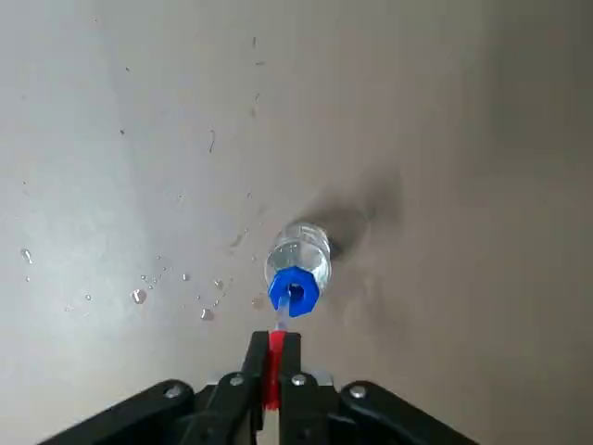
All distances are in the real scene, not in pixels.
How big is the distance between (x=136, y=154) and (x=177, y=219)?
7.2cm

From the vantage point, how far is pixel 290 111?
325 millimetres

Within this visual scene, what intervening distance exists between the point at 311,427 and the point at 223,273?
0.982 feet

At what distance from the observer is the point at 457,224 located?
0.345 metres

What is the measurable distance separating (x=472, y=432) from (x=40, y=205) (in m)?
0.527

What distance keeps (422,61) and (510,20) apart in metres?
0.077

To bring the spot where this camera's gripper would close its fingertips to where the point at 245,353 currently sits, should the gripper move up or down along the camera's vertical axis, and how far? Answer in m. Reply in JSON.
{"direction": "down", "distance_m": 0.087}

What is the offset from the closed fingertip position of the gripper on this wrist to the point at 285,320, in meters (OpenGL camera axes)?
(0.001, -0.003, -0.058)

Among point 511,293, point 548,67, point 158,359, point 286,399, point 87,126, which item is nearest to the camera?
point 286,399

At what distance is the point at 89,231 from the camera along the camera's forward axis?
36.2 cm

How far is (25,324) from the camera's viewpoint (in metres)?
0.393

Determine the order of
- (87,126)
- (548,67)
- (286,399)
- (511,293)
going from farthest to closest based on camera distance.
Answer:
(511,293), (87,126), (548,67), (286,399)

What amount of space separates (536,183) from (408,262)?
5.46 inches

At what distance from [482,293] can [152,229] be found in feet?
1.115

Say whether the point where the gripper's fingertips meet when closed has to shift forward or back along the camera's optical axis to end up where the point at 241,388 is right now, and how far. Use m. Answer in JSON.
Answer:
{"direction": "back", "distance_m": 0.050}

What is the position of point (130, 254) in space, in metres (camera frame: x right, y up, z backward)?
(-0.172, -0.031, -0.367)

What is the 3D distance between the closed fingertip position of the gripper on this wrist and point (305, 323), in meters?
0.229

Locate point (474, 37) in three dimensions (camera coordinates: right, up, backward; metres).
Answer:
(0.151, 0.159, -0.304)

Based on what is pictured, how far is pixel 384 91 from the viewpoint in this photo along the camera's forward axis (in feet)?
1.042

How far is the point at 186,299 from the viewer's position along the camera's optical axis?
377 millimetres

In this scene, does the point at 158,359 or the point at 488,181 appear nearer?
the point at 488,181

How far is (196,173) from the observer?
0.343m

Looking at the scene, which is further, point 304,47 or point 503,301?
point 503,301

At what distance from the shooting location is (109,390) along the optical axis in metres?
0.411

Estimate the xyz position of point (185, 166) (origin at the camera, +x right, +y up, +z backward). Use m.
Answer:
(-0.107, 0.055, -0.342)

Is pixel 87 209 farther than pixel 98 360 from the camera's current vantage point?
No

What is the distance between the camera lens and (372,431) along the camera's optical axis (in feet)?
0.306
